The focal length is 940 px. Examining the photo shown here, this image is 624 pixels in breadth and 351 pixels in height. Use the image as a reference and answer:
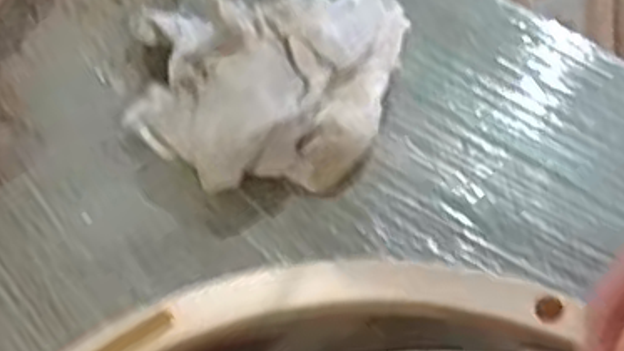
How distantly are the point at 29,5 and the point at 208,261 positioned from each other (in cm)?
26.7

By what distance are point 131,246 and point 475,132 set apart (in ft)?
0.802

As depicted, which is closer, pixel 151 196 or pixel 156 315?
pixel 156 315

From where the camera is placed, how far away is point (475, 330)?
50.3cm

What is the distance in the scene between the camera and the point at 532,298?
0.503m

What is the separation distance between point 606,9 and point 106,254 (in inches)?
24.18

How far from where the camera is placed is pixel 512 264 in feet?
1.957

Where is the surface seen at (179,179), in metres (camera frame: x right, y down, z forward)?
(-0.089, 0.003, 0.642)

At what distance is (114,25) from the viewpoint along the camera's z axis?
2.353ft

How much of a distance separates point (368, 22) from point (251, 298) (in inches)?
9.65

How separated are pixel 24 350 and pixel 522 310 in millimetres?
307

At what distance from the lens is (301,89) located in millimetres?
613

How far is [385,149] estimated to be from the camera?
639 millimetres

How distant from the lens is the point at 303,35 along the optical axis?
603 millimetres

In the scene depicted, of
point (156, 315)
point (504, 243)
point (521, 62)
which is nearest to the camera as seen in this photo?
point (156, 315)

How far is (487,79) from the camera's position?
0.666 meters

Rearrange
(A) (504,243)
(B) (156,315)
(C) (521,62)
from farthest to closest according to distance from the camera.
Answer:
(C) (521,62)
(A) (504,243)
(B) (156,315)

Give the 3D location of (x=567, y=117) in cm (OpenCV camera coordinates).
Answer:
(17.9, -4.0, 64.4)

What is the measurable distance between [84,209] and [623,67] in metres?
0.388

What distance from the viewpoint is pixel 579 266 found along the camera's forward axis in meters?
0.590

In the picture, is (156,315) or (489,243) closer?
(156,315)

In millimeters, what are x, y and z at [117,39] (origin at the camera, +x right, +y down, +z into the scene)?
(-145, -102, 708)
